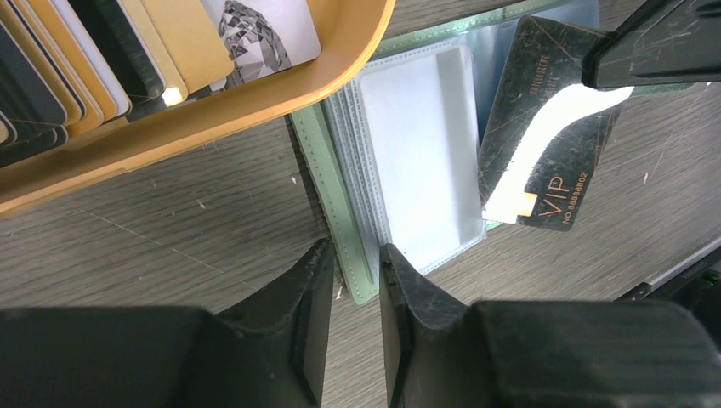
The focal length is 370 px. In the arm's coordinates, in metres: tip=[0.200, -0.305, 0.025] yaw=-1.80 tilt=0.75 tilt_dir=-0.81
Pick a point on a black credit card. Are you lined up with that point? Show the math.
Black credit card: at (554, 116)
Spot straight below the gripper: (350, 247)
Offset right in the image: about 0.083 m
Offset up in the image: about 0.052 m
Image right, in the arm's axes = (cos(yaw), sin(yaw)) = (cos(-1.80), sin(-1.80)) = (-0.227, -0.974)
Image up, in the arm's axes = (-sin(yaw), cos(yaw)) = (0.974, -0.227)
Move = offset right * image right + offset up * image up = 0.083 * (-0.227, -0.974) + 0.052 * (0.974, -0.227) = (0.032, -0.093) m
Goal = tip + move = (0.200, -0.305) + (0.032, -0.093) = (0.232, -0.398) m
Distance to move = sqrt(0.032^2 + (-0.093)^2) = 0.098 m
Lined up (within 0.02 m)? 0.098 >= 0.02, so no
